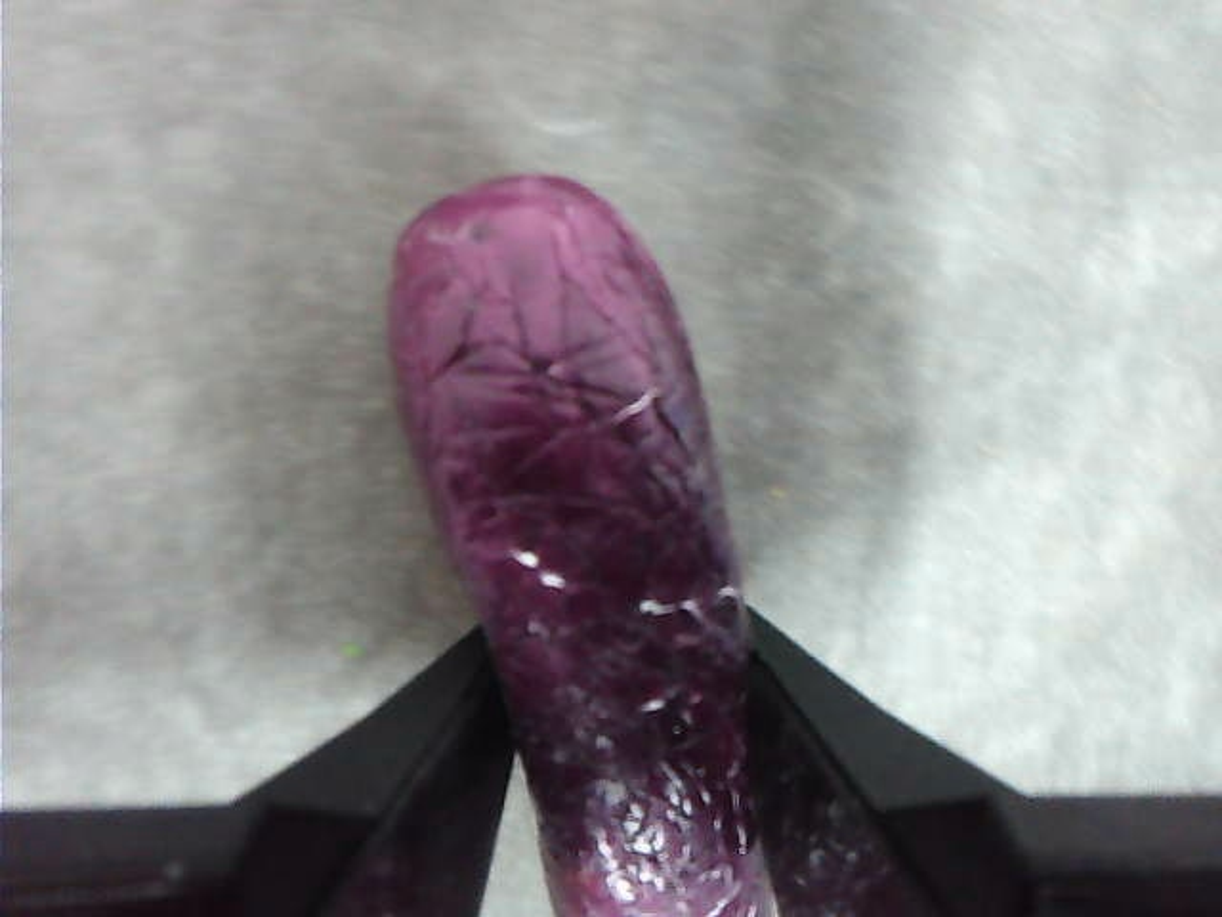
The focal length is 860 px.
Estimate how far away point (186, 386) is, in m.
0.121
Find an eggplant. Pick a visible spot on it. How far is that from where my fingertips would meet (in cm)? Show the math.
Where the fingertips would meet: at (625, 634), depth ≈ 13.3 cm
Eggplant: at (554, 411), depth ≈ 9.4 cm
Ahead = object depth - fingertip depth = 9.4 - 13.3 = -3.9 cm
Right of the fingertips ≈ -0.8 cm
Down from the fingertips ≈ -3.2 cm
Straight-line distance = √(ahead² + right² + down²) = √((-3.9)² + (-0.8)² + (-3.2)²) = 5.1 cm
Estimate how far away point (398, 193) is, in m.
0.125
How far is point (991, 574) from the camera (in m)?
0.161
